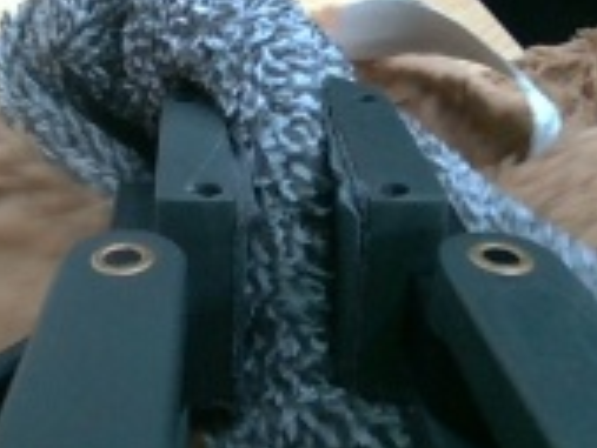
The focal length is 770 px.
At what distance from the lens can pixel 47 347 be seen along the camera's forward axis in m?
0.064

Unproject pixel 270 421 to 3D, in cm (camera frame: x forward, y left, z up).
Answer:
(9.4, 0.4, -2.3)

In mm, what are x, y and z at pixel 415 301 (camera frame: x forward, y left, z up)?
(87, -12, -8)

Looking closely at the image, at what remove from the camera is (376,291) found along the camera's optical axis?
87 mm

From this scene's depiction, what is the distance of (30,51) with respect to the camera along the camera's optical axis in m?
0.124

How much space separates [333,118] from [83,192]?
0.050 m

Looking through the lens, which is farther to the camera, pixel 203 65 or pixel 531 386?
pixel 203 65

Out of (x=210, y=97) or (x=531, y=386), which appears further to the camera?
(x=210, y=97)

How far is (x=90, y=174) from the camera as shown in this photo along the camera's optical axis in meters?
0.125

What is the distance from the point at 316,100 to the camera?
0.332ft

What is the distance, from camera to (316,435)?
92mm

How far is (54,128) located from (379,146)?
6.0 centimetres

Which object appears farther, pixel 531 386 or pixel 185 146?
pixel 185 146

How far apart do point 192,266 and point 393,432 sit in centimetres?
3.1

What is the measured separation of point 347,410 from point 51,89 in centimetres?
7.2

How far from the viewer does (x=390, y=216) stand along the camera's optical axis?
84 mm

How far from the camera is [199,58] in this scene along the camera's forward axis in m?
0.102

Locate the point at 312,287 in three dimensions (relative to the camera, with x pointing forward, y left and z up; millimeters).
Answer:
(95, -1, -8)

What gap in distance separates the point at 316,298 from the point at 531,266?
1.07 inches

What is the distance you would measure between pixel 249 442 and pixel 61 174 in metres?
0.059

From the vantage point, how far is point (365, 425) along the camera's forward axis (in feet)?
0.304
